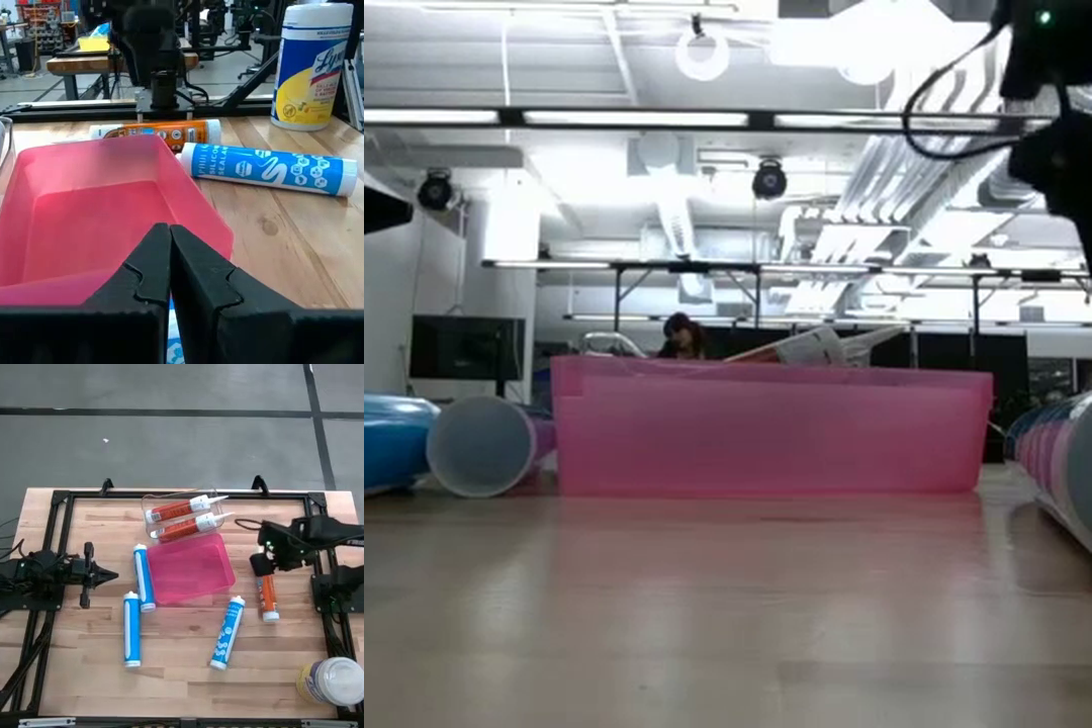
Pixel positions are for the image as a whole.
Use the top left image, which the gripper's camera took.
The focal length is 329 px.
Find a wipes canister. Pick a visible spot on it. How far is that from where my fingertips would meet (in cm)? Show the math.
Where the fingertips would meet: pixel (175, 242), depth: about 11.0 cm
Wipes canister: pixel (312, 62), depth: about 57.3 cm
Forward = object depth - fingertip depth = 57.3 - 11.0 = 46.3 cm
Right of the fingertips: about 28.5 cm
Down from the fingertips: about -23.6 cm
Straight-line distance = sqrt(forward^2 + right^2 + down^2) = sqrt(46.3^2 + 28.5^2 + (-23.6)^2) = 59.3 cm
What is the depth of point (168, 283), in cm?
6.9
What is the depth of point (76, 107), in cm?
80.9
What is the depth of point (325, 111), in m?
0.617
